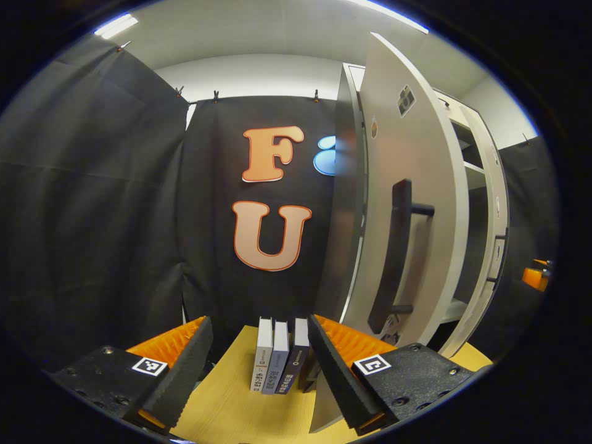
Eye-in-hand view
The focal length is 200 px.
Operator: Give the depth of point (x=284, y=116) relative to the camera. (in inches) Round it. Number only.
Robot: 34
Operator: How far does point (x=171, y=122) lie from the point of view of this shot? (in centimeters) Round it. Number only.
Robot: 69
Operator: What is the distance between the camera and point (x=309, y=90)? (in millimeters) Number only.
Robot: 904
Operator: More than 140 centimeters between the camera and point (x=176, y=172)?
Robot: No
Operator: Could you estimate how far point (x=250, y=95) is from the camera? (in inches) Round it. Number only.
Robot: 36
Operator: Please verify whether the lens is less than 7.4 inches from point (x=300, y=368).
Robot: No
